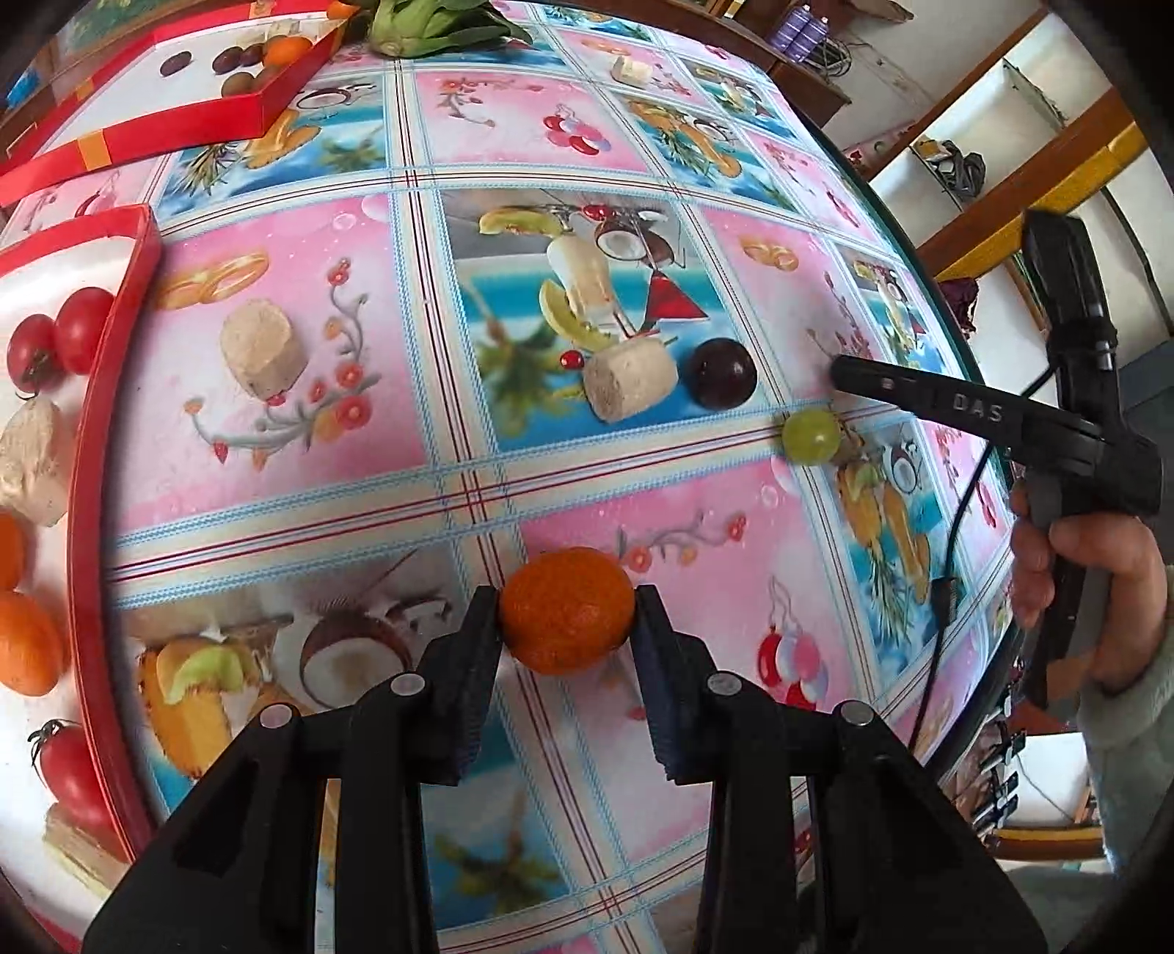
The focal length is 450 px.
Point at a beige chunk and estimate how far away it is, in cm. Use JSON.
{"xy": [630, 380], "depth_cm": 13.9}
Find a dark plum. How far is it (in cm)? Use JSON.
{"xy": [723, 372], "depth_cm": 15.6}
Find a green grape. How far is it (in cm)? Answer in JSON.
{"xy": [809, 436], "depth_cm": 17.1}
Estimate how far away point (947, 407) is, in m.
0.119
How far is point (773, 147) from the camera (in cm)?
30.9
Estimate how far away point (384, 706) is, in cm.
6.8
